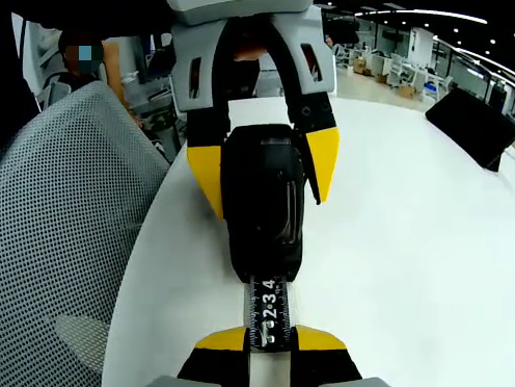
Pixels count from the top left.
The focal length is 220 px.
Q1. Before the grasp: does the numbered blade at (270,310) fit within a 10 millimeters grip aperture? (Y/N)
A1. N.

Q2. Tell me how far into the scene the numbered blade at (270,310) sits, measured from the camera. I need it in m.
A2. 0.122

